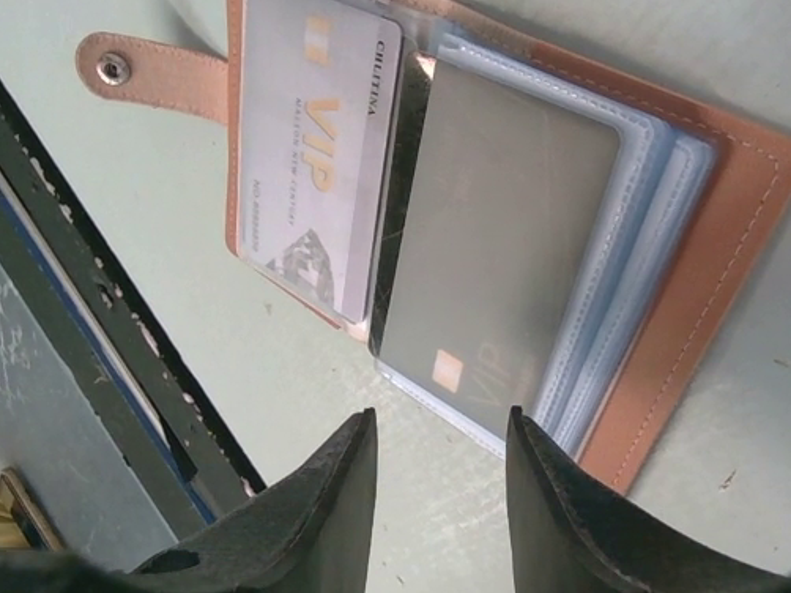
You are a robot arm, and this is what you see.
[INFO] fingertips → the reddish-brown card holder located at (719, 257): 6.8 cm
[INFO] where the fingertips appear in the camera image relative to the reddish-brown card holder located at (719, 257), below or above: below
